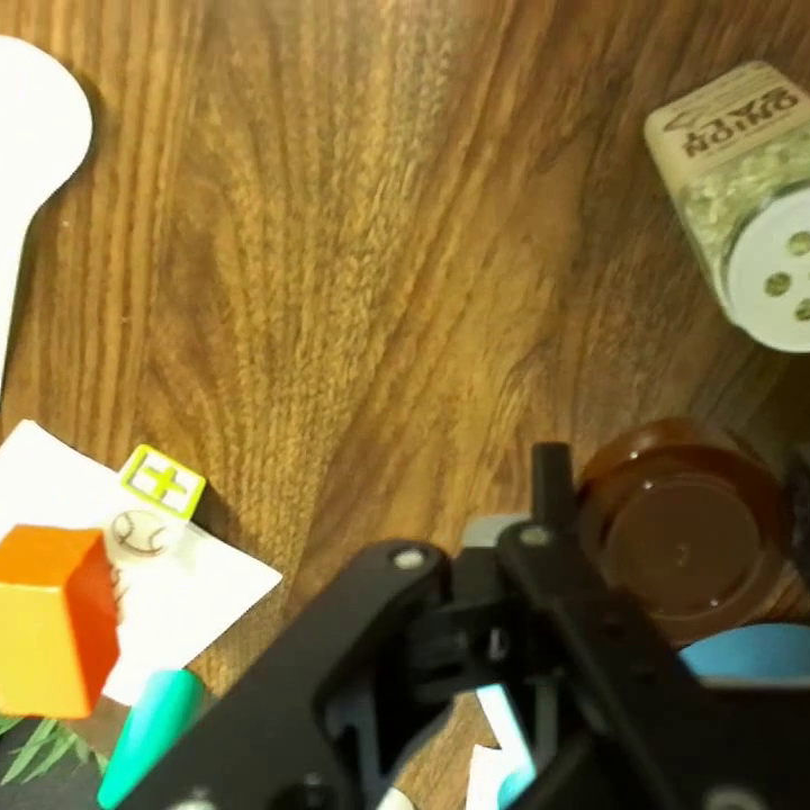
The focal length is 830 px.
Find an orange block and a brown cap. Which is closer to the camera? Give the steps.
Orange block: pixel (42, 586), depth ≈ 25.3 cm
Brown cap: pixel (682, 515), depth ≈ 16.0 cm
Depths: 16.0 < 25.3
Answer: brown cap
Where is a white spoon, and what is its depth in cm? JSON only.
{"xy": [27, 119], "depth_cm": 25.4}
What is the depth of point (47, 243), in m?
0.285
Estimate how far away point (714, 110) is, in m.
0.231
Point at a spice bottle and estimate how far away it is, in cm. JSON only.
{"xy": [786, 212], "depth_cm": 17.7}
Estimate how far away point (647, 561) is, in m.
0.163
